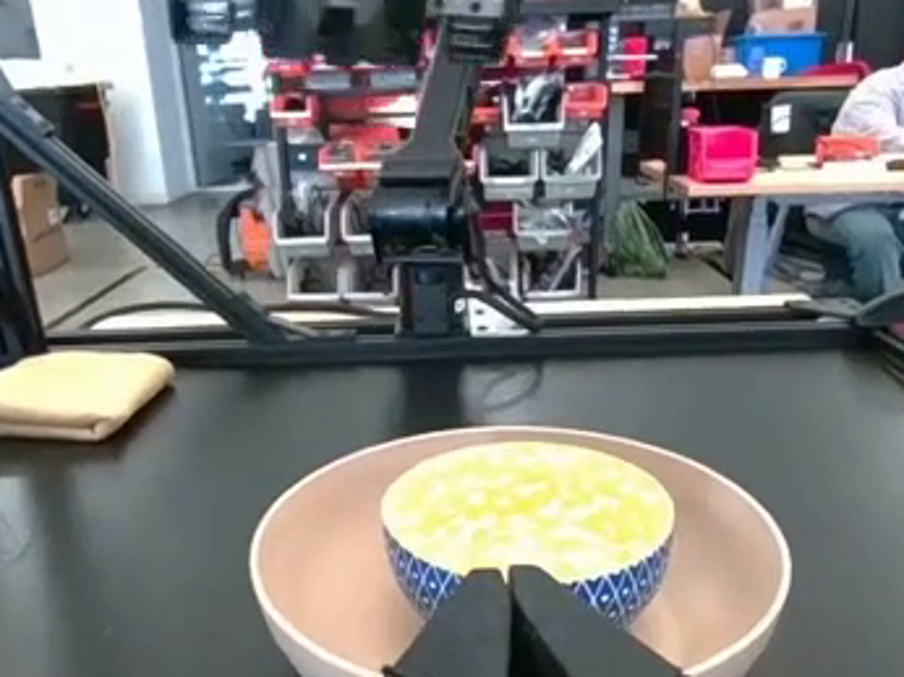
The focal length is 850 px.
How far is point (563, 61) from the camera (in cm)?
214.7
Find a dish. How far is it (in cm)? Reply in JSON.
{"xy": [526, 516], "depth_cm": 34.1}
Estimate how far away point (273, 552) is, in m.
0.344
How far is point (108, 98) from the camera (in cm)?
485.7
